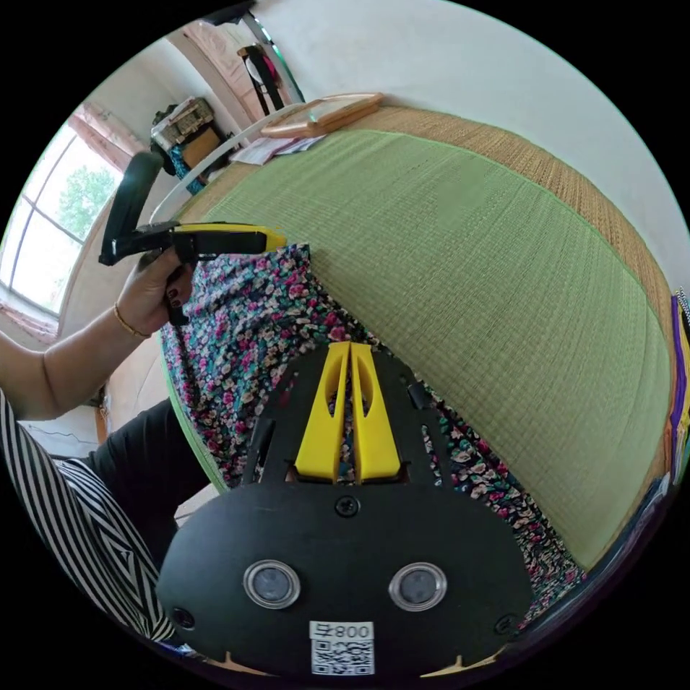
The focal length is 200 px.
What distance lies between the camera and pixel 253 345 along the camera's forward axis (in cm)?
31.8

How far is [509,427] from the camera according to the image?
0.193 metres

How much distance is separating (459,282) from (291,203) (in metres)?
0.429

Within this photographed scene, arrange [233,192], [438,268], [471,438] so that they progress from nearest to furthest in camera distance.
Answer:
[471,438] → [438,268] → [233,192]

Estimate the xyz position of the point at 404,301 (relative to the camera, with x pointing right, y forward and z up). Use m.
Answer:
(0.085, 0.279, 0.062)

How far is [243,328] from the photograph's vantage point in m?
0.332

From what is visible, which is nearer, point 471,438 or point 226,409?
point 471,438

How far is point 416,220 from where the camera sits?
0.311 m

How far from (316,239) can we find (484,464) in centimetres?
44.6

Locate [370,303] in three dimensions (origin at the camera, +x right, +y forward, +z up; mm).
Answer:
(37, 295, 61)

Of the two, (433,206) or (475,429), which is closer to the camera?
(475,429)

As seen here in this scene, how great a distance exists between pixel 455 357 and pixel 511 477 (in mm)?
178

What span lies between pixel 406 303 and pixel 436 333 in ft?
0.199

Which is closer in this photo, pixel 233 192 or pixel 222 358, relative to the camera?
pixel 222 358

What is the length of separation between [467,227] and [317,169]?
44.5cm

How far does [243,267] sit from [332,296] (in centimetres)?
20.2

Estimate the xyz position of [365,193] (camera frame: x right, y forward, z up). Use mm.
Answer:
(43, 365, 319)

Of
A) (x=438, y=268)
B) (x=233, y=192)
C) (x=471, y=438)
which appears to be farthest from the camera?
(x=233, y=192)

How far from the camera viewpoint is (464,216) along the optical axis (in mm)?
286

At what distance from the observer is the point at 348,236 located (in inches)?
13.49

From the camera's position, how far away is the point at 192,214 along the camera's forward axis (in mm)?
645

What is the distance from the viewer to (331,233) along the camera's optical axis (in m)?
0.357

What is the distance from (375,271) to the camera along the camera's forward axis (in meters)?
0.307
